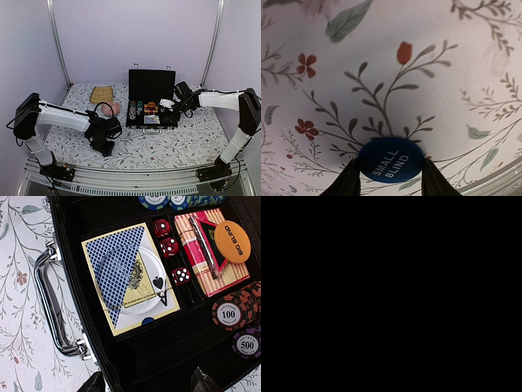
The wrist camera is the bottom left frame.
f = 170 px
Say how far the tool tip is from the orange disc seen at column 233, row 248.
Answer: The gap is 145 mm.
